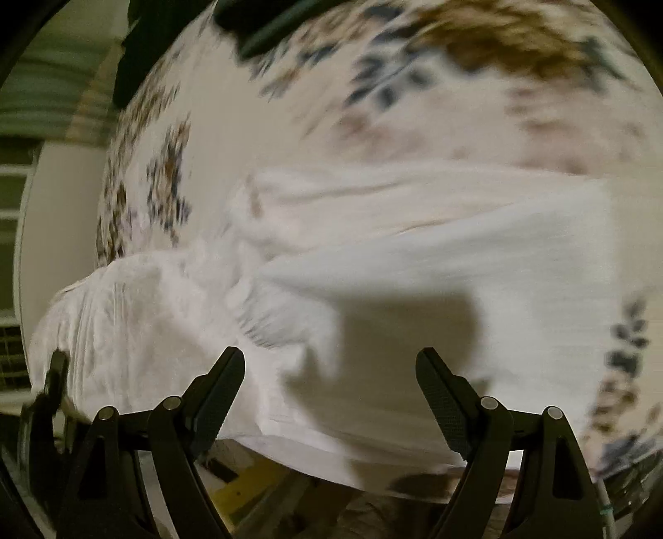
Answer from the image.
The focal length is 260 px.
<question>From where this photo was taken, how far away is the spot at pixel x=469, y=413?</question>
<answer>In this image, the depth of the spot at pixel x=469, y=413 is roughly 6.4 cm.</answer>
<question>The spot at pixel x=167, y=448 nearer to the lens than the spot at pixel x=451, y=394? Yes or no?</question>
<answer>yes</answer>
<question>Estimate the camera's range to the spot at pixel x=468, y=415.</question>
<answer>The estimated depth of the spot at pixel x=468, y=415 from the camera is 6.3 cm.</answer>
<question>Quick one: depth of the spot at pixel x=448, y=400?</question>
<answer>Looking through the camera, the spot at pixel x=448, y=400 is about 7.5 cm away.</answer>
<question>If you stretched a string from the spot at pixel x=468, y=415 straight to the spot at pixel x=167, y=448, how long would it be?</question>
<answer>The spot at pixel x=468, y=415 and the spot at pixel x=167, y=448 sit about 8.8 cm from each other.</answer>
<question>depth of the spot at pixel x=205, y=383</question>
<answer>The distance from the camera to the spot at pixel x=205, y=383 is 8.1 cm.</answer>
